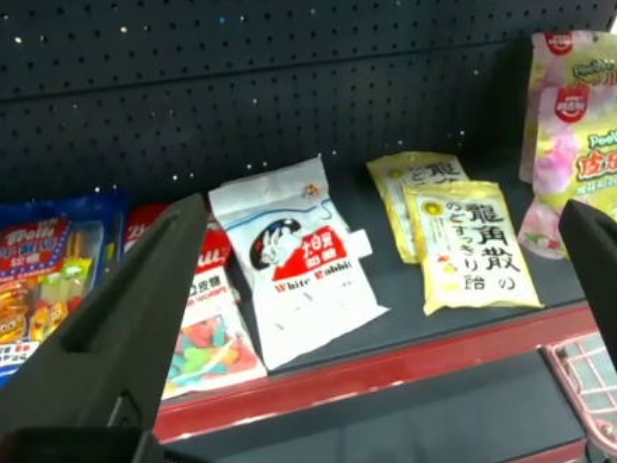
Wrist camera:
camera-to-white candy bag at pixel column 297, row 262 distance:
49.5 centimetres
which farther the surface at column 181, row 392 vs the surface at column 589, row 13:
The surface at column 589, row 13
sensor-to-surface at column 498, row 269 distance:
49.9 centimetres
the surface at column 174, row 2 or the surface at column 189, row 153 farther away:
The surface at column 189, row 153
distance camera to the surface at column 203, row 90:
53.5 centimetres
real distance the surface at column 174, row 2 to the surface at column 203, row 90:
9.5 centimetres
